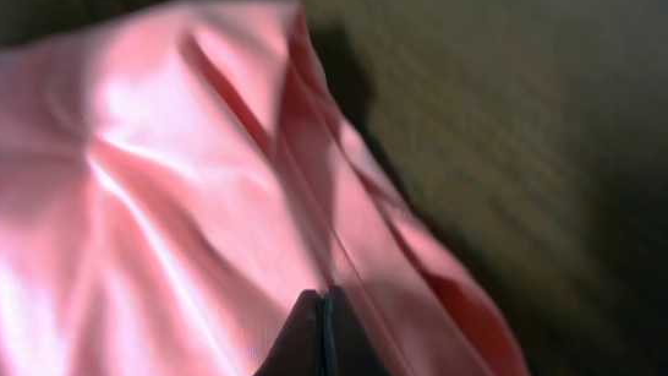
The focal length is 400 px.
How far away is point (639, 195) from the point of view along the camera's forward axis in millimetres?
135

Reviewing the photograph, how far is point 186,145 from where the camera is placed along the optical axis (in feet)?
0.429

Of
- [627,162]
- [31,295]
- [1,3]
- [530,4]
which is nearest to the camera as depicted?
[31,295]

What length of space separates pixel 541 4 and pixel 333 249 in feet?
0.443

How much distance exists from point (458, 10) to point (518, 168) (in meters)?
0.076

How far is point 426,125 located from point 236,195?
0.252ft

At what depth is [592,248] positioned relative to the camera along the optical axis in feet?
0.431

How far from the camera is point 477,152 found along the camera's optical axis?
14.7 centimetres

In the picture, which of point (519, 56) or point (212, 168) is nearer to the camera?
point (212, 168)

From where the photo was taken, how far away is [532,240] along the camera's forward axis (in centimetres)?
13.4

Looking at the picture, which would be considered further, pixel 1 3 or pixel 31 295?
pixel 1 3

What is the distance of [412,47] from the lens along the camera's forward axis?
0.167 m

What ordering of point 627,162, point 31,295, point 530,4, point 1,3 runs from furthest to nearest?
point 1,3 → point 530,4 → point 627,162 → point 31,295

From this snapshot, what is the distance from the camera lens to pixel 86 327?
11.6 centimetres

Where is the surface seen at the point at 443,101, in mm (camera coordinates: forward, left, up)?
(156, -43, 34)

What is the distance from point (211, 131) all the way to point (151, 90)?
0.094 ft

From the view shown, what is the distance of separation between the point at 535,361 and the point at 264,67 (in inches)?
5.01

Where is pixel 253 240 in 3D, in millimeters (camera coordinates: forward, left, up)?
(124, 25, -16)

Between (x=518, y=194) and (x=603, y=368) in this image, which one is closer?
(x=603, y=368)

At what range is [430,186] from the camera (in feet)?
0.477

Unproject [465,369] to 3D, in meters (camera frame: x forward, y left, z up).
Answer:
(0.117, -0.038, -0.052)

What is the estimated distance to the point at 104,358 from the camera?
0.377 ft
